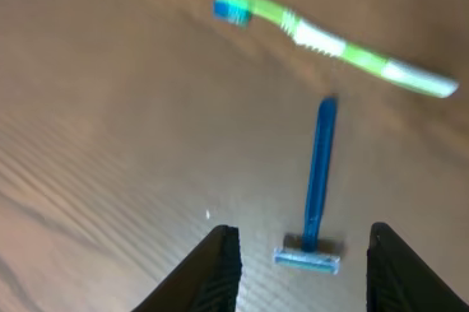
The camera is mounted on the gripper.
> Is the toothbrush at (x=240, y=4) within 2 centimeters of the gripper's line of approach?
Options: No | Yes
No
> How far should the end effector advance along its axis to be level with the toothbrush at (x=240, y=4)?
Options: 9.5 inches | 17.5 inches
9.5 inches
